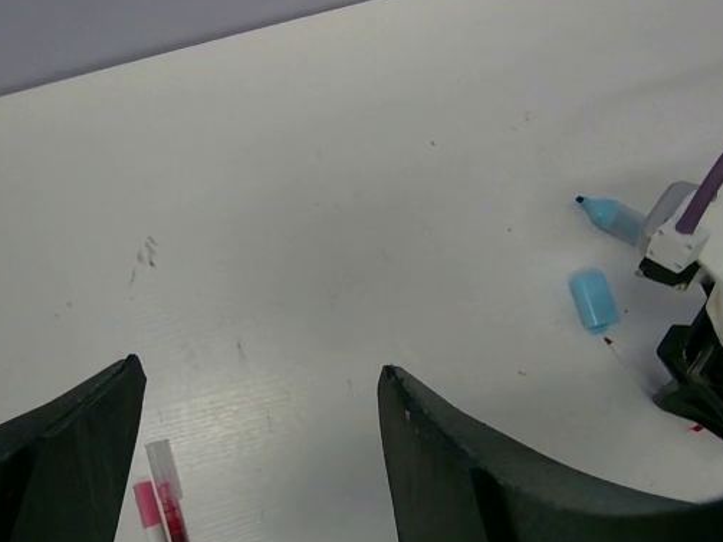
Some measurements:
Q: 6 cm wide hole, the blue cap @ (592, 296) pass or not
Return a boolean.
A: true
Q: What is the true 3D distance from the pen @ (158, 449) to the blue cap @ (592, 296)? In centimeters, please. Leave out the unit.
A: 33.5
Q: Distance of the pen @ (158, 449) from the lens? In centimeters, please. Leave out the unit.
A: 40.9
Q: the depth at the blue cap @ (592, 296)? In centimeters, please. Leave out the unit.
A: 40.8
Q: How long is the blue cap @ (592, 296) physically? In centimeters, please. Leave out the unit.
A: 4.8
